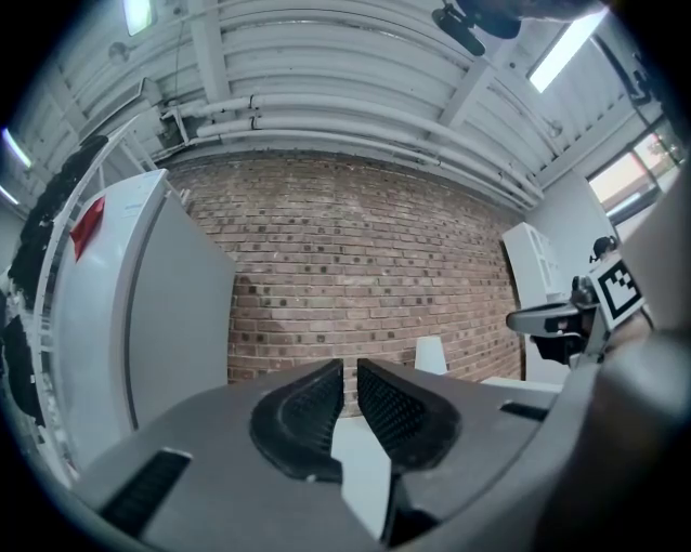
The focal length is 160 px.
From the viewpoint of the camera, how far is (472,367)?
2.695 ft

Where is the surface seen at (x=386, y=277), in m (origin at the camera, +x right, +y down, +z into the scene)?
(0.227, 0.009, 0.898)

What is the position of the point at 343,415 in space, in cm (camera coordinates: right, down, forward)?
(-1.0, 67.3, 64.7)

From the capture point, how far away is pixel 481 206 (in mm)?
1348

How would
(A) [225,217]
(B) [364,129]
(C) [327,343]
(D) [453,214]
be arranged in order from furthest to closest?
1. (D) [453,214]
2. (B) [364,129]
3. (A) [225,217]
4. (C) [327,343]

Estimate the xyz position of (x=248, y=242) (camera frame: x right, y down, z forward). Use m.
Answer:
(-0.535, -0.183, 0.821)

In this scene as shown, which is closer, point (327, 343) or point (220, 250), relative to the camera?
point (220, 250)

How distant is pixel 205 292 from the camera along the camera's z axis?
1.522ft

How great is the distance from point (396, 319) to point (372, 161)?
1.246 m

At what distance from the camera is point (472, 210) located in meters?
1.276

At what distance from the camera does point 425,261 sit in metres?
0.979

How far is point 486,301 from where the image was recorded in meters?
0.991

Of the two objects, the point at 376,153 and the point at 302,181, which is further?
the point at 376,153

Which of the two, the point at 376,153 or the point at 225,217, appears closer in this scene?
the point at 225,217

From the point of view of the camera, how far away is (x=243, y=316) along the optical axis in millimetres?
709

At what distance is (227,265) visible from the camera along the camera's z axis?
0.624 meters

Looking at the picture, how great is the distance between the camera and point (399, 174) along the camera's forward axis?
3.947 ft

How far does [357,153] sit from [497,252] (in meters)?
1.545

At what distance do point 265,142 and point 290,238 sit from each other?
38.59 inches

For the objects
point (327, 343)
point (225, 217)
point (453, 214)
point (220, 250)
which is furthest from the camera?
point (453, 214)

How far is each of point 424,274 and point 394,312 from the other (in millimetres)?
318

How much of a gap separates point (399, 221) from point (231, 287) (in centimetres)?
104.5

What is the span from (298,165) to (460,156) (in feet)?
4.521
